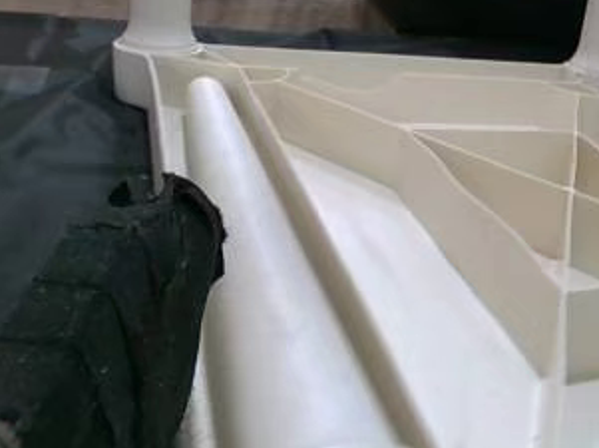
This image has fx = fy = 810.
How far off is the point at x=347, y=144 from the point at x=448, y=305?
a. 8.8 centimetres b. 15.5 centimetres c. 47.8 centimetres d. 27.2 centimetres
b.
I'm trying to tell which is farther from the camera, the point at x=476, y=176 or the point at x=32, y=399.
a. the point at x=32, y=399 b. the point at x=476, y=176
b.
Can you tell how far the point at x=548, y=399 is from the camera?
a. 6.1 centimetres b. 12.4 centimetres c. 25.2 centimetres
c.
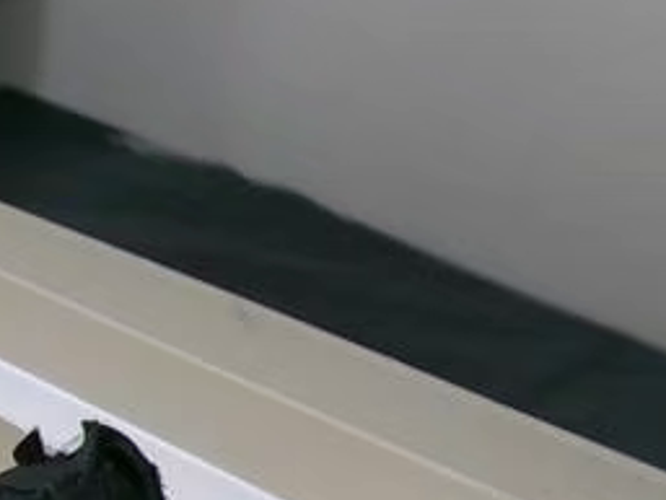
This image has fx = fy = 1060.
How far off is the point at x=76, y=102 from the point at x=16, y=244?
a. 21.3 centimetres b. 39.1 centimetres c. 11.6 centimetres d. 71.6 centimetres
b.
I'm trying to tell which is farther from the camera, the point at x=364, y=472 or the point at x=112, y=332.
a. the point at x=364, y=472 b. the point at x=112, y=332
b.
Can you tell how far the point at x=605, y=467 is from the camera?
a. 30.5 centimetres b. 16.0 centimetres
a.
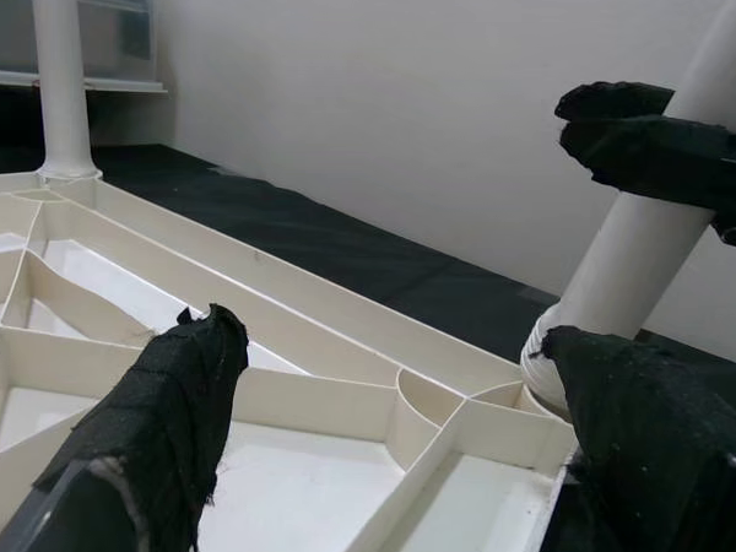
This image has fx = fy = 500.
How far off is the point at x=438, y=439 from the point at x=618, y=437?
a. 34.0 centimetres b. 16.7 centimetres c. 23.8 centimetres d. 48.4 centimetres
b.
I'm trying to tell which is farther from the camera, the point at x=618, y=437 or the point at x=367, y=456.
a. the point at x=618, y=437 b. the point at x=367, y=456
b.
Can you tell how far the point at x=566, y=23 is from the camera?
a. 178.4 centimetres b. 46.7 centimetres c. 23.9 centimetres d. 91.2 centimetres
b.
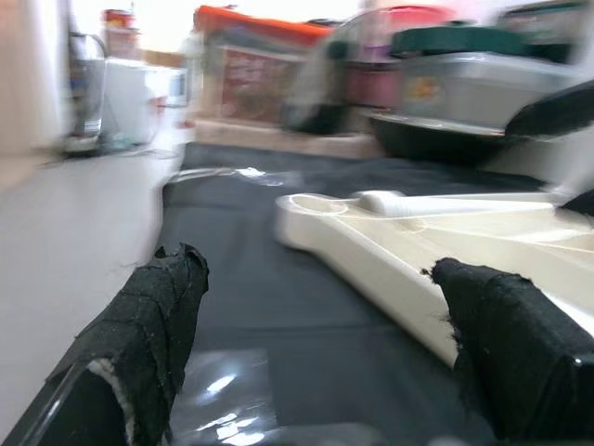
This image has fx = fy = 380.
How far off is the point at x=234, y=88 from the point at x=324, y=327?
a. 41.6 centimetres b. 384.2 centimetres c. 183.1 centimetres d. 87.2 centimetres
d.
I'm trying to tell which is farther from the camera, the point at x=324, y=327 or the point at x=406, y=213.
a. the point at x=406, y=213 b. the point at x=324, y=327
a.
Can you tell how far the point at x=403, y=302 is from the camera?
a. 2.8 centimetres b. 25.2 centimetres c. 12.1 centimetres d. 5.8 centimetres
b.
